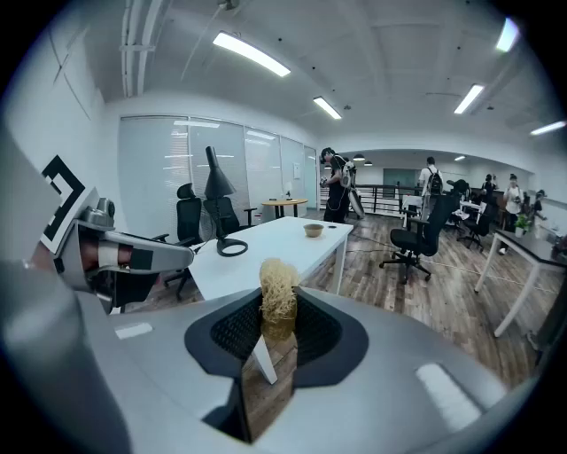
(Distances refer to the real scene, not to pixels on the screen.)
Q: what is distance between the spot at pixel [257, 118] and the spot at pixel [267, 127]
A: roughly 0.34 meters
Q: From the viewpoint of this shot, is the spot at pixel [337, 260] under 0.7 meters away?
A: nope
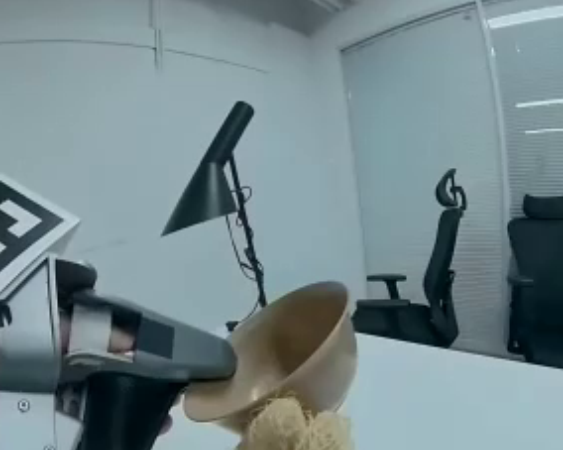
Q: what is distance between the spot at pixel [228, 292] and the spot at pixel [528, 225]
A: roughly 1.68 meters
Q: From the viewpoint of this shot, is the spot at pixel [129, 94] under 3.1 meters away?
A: yep
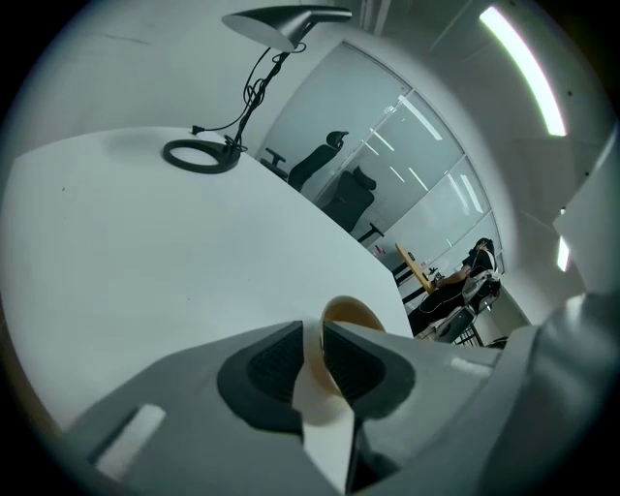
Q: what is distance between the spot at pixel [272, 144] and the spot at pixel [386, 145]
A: roughly 1.45 meters
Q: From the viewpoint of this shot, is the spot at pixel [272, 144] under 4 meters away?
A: yep
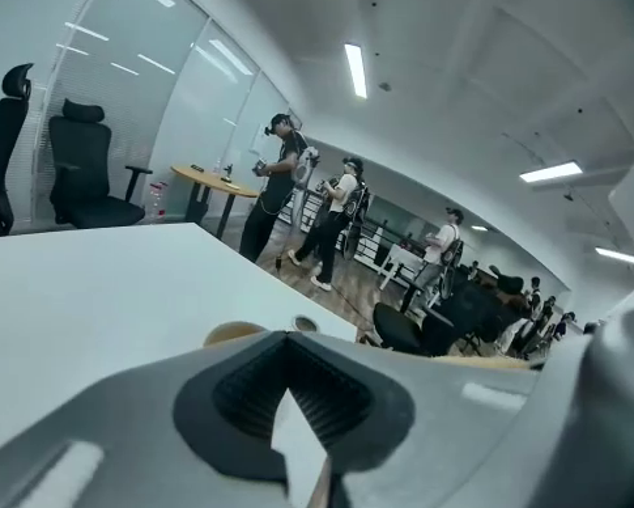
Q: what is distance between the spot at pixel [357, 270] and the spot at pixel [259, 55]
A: roughly 3.89 meters
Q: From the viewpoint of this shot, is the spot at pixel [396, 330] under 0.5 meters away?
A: nope
